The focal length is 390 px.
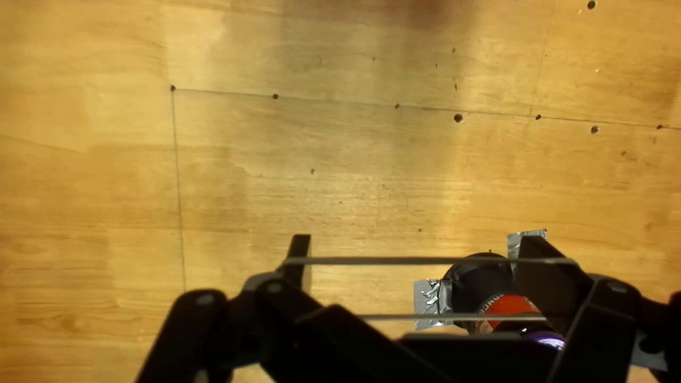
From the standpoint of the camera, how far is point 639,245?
0.481 meters

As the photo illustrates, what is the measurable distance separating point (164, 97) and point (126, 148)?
6.9 cm

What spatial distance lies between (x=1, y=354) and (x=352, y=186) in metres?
0.462

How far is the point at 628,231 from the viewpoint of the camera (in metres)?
0.474

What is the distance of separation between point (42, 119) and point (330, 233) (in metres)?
0.319

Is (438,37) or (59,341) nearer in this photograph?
(438,37)

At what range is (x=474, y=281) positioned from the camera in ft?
1.466

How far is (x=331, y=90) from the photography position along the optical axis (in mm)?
406

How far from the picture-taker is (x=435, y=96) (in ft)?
1.361

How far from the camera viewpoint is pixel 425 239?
17.91 inches

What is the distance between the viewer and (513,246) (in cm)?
46.6

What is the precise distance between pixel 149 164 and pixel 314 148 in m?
0.176

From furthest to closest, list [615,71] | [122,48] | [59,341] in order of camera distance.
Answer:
[59,341], [615,71], [122,48]

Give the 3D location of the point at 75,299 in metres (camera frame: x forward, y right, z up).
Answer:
(0.451, -0.309, -0.123)

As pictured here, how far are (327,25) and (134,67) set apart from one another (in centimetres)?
19.8

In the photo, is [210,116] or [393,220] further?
[393,220]

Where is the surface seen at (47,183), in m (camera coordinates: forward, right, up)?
(0.415, -0.314, 0.010)

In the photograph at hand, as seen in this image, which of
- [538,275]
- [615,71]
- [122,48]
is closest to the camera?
[538,275]

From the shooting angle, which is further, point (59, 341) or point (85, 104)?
point (59, 341)

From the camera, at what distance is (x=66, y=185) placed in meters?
0.417

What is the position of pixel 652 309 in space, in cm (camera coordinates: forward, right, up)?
(11.2, 8.9, -3.4)

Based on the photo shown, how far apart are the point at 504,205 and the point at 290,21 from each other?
30.9 centimetres

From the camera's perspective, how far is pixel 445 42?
0.401 metres
